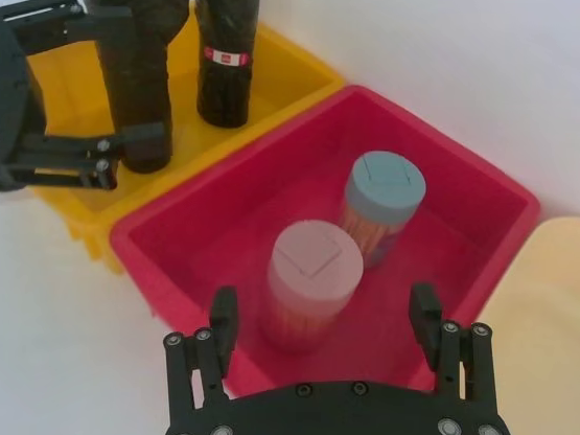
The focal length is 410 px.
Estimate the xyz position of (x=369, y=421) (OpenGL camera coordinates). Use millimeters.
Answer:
(20, -50, -101)

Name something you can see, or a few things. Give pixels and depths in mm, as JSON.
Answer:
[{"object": "cream board", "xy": [576, 321], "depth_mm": 298}, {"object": "red-and-white sticker", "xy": [227, 59], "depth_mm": 317}]

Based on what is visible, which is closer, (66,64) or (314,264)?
(314,264)

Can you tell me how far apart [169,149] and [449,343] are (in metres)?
0.267

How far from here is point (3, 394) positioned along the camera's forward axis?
237 mm

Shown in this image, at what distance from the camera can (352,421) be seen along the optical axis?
0.334 feet

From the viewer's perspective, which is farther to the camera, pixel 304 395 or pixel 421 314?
pixel 421 314

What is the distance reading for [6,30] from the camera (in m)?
0.170

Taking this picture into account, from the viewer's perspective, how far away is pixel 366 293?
0.296m

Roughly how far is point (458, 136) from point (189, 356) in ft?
0.885

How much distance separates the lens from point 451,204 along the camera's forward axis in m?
0.324

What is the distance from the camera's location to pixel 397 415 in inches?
4.03

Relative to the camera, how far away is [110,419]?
0.236m

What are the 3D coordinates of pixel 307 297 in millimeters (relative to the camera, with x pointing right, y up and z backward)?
(9, -39, -204)

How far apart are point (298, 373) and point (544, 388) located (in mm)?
168

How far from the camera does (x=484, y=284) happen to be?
237mm

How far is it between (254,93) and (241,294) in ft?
0.696
